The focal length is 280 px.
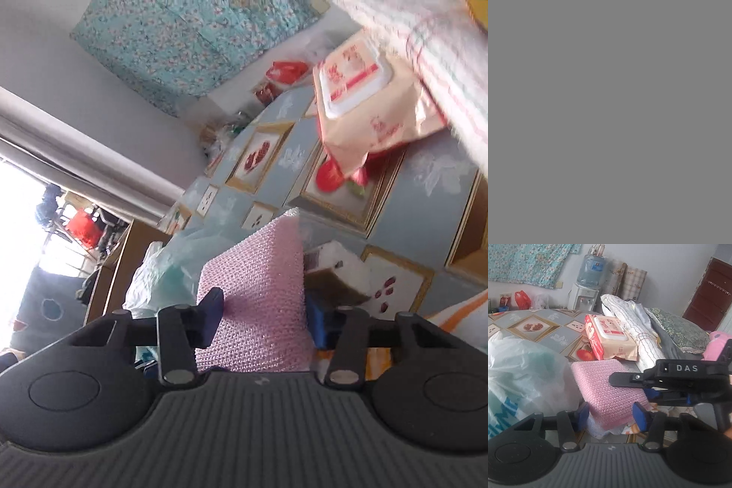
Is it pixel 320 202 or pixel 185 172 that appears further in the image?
pixel 185 172

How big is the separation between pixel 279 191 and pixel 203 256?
0.15 metres

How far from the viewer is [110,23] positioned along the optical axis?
1.18m

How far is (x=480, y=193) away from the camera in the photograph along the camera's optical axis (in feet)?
0.45

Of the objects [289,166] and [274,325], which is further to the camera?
[289,166]

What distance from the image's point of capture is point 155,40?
1.31 m

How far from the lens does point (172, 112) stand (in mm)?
1772

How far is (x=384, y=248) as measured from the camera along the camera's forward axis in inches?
7.65

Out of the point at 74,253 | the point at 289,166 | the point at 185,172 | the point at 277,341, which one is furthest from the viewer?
the point at 74,253

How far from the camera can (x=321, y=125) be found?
243mm

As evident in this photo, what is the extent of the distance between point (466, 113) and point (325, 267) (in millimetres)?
138

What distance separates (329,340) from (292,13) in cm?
168.7

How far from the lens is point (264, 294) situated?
12.5 cm

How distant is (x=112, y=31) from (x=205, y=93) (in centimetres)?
78.6

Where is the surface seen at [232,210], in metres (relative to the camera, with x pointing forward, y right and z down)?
(0.430, -0.018, -0.051)

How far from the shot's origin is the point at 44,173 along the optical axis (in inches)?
55.78

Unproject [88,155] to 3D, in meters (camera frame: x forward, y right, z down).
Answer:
(1.457, -0.954, -0.520)

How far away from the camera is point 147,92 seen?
1.64m

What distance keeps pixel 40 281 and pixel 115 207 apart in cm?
125.5

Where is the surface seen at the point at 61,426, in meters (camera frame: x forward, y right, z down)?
(0.042, -0.041, 0.041)

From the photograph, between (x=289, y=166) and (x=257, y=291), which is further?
(x=289, y=166)

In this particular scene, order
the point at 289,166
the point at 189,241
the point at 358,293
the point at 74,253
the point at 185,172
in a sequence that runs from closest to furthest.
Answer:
the point at 358,293 → the point at 189,241 → the point at 289,166 → the point at 185,172 → the point at 74,253

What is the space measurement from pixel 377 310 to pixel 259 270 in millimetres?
103
